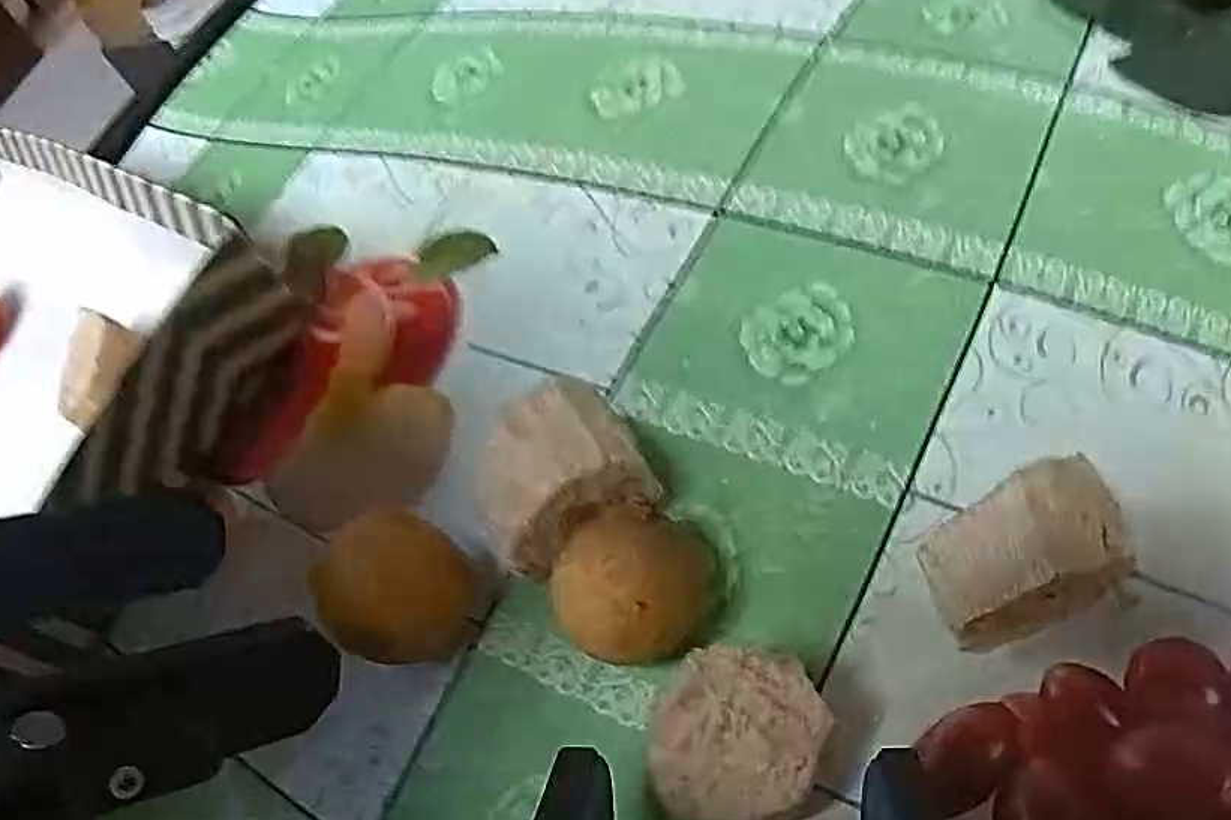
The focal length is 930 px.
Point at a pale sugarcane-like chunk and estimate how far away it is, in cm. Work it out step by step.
Position in the image: (560, 457)
Edges: (484, 519), (625, 426)
Apparent size = √((625 − 484)² + (519 − 426)²) = 169 px
Actual size ≈ 2.6 cm
Distance = focal length × actual size ÷ apparent size = 930 × 2.6 ÷ 169 = 14.3 cm
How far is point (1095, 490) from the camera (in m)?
0.120
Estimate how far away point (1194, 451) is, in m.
0.140
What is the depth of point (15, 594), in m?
0.120
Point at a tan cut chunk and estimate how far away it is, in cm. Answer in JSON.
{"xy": [1033, 552], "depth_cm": 11.5}
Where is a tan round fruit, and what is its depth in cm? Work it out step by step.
Position in the image: (634, 579)
Edges: (555, 563), (705, 613)
Apparent size = √((705 − 555)² + (613 − 563)²) = 158 px
Actual size ≈ 2.3 cm
Distance = focal length × actual size ÷ apparent size = 930 × 2.3 ÷ 158 = 13.5 cm
